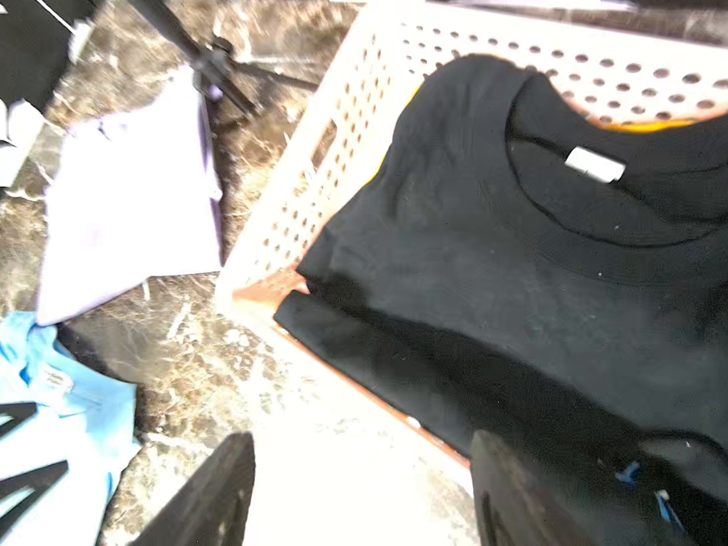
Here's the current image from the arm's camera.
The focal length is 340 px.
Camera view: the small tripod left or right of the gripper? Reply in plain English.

Left, as far as I can tell.

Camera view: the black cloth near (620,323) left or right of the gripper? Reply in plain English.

Right, as far as I can tell.

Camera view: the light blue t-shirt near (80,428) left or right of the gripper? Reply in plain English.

Left, as far as I can tell.

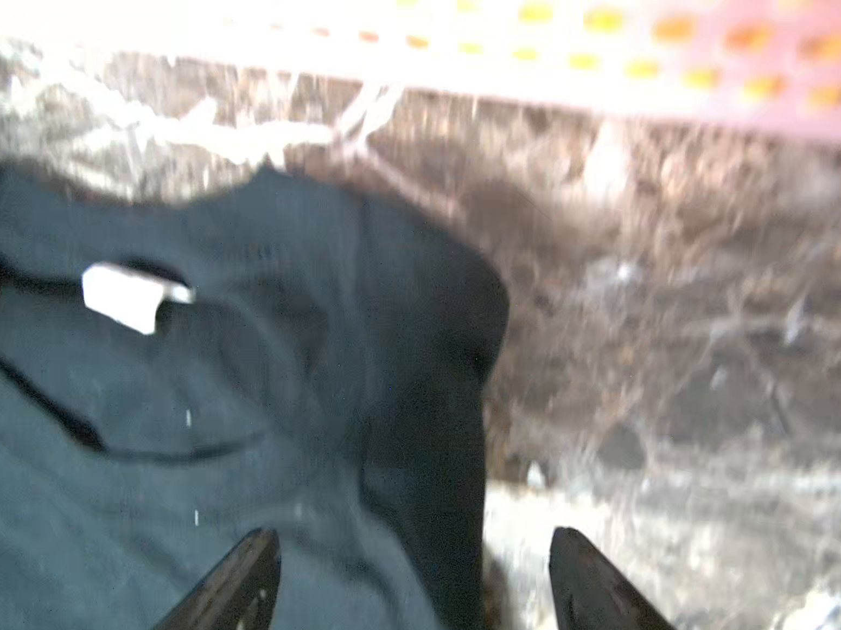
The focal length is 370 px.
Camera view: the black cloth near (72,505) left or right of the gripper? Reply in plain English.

Left, as far as I can tell.

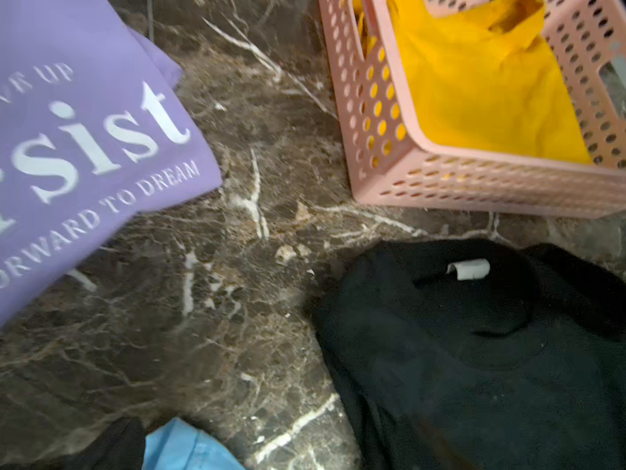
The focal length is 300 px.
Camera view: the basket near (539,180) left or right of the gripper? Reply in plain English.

Right, as far as I can tell.

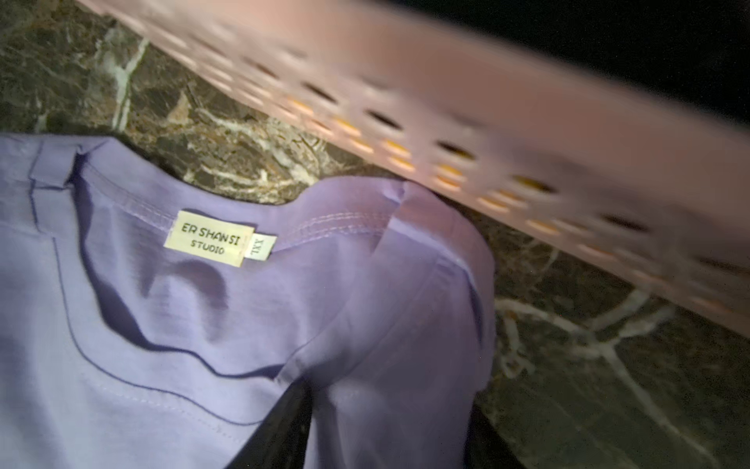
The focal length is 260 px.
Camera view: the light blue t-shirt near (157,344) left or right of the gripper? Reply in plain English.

Left, as far as I can tell.

